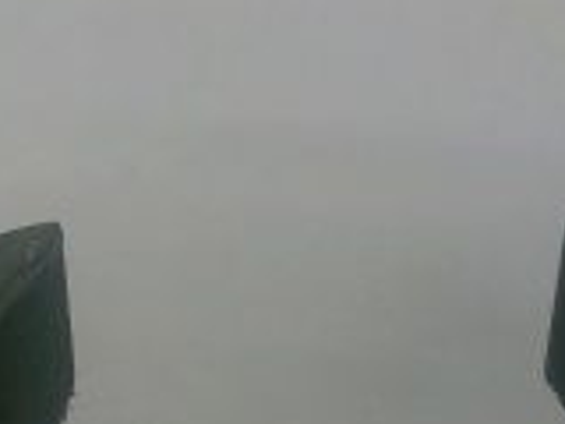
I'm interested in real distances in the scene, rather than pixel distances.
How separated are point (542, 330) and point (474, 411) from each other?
0.03 metres

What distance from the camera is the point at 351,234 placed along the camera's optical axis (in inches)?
7.21

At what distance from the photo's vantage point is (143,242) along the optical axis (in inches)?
7.28

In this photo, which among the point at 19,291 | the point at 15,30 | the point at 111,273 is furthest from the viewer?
the point at 15,30

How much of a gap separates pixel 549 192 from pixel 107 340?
4.33 inches

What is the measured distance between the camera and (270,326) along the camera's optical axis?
0.17m

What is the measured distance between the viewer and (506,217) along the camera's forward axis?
7.23 inches

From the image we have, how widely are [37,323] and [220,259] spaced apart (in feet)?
0.31

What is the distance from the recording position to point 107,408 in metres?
0.16

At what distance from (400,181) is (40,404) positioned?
0.403 ft

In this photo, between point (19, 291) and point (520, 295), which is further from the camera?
point (520, 295)

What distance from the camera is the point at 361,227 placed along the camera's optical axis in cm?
18.4

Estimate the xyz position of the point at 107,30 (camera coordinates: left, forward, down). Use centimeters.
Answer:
(5.2, 23.0, -5.3)

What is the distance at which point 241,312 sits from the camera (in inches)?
6.78

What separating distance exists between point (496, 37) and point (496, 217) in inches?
2.42

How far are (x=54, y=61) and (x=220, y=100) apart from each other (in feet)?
0.17

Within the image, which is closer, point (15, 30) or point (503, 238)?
point (503, 238)

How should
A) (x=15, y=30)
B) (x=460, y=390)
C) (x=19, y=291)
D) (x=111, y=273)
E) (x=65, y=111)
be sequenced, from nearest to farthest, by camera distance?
1. (x=19, y=291)
2. (x=460, y=390)
3. (x=111, y=273)
4. (x=65, y=111)
5. (x=15, y=30)

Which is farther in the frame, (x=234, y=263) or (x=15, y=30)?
(x=15, y=30)

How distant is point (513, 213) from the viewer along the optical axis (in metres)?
0.18

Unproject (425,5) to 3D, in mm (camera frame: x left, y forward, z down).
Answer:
(-41, 228, -59)

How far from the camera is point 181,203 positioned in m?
0.19

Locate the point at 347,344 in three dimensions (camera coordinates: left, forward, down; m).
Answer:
(-0.014, 0.166, 0.029)
